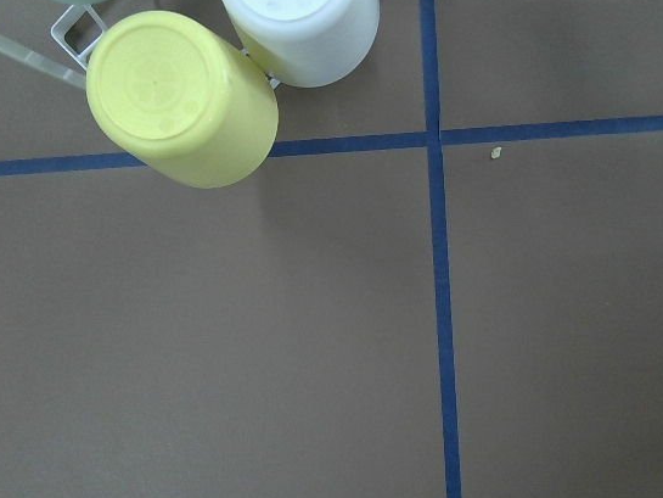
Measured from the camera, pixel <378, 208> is 372 mm away.
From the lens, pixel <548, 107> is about 361 mm away.
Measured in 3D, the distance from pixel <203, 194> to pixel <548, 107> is 232 mm.
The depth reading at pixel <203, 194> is 379 mm.
